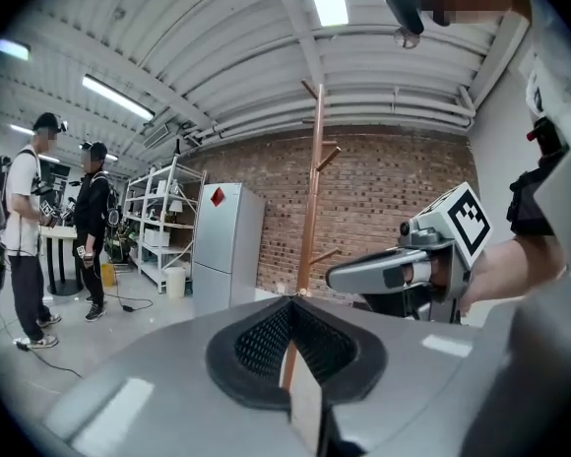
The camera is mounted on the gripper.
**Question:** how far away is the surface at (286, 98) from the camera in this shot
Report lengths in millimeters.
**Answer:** 1611 millimeters

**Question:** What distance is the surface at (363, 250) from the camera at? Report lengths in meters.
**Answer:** 1.402 meters

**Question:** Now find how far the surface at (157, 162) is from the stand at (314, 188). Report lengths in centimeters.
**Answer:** 485.3 centimeters

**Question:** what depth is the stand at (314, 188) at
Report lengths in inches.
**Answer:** 16.9 inches

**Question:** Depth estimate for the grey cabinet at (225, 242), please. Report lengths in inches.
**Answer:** 51.6 inches

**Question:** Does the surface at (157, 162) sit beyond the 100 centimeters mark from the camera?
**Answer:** yes

